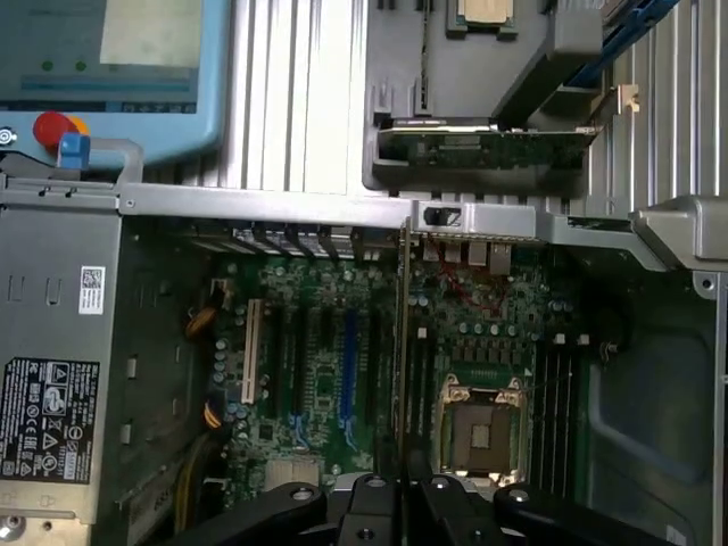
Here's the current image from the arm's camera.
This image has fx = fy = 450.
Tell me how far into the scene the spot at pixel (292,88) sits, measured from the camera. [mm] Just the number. 419
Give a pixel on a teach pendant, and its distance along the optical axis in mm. (115,68), 380 mm
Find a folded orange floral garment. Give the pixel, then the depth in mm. not in this picture
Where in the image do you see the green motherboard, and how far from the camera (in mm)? (308,377), 384 mm
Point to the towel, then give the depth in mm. no towel visible
